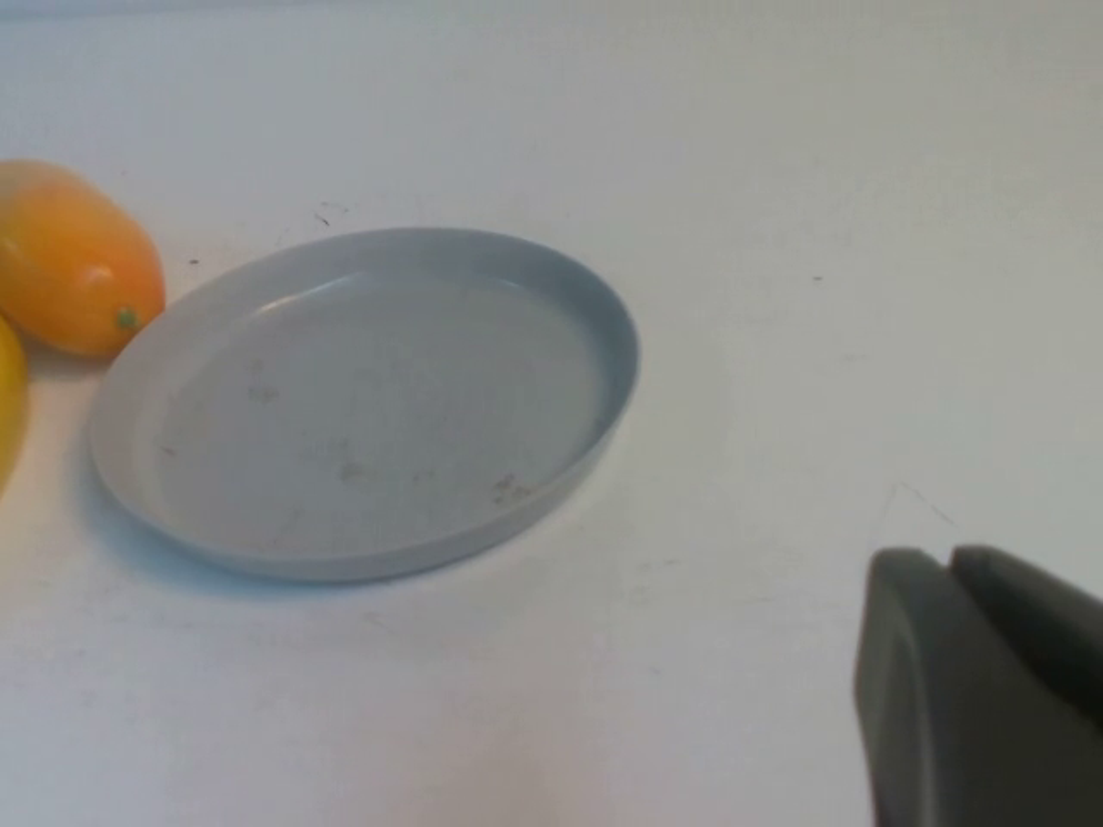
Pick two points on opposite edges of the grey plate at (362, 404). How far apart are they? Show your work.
Actual size ≈ 19.3 cm
Edges: (93, 461), (639, 352)
Size in pixels = √((639 − 93)² + (461 − 352)²) = 557 px
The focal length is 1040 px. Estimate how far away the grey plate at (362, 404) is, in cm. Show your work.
Depth = focal length × actual size / size in pixels = 1040 × 19.3 / 557 = 36.0 cm
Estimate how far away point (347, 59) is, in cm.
65.6
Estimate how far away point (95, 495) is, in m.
0.37
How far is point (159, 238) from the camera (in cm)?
50.4
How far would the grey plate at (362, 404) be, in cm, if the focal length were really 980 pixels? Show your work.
Depth = focal length × actual size / size in pixels = 980 × 19.3 / 557 = 34.0 cm
